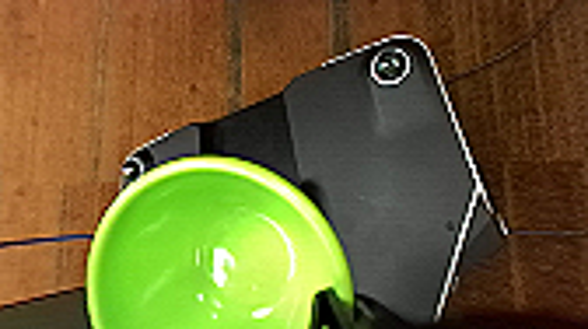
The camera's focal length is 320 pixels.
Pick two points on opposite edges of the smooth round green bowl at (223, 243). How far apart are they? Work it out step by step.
Actual span ≈ 10.8 cm
Endpoints: (92, 243), (337, 243)
Span in pixels = 337 - 92 = 245 px
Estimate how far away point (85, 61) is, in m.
1.147
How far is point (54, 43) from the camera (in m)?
1.238
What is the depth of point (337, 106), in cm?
47.8
